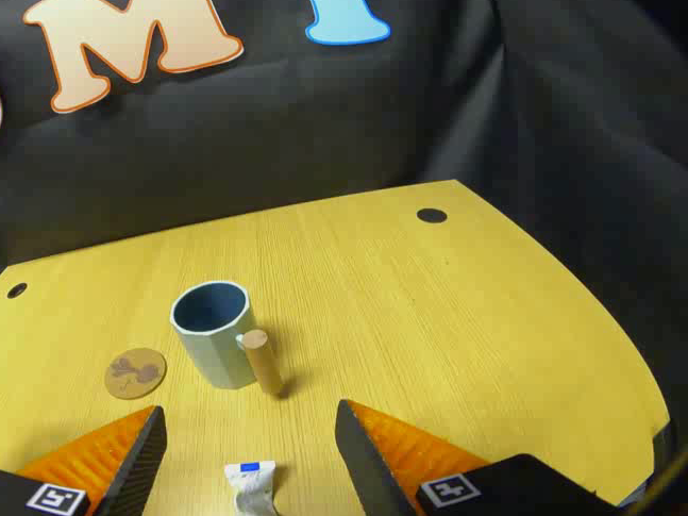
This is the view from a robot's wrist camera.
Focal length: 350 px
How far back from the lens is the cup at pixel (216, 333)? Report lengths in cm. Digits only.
27.9
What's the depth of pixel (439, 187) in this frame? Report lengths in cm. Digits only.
75.3
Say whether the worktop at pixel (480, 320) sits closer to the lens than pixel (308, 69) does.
yes
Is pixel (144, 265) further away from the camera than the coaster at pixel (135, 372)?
yes
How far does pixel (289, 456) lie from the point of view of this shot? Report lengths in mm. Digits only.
261
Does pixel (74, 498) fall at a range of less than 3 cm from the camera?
no
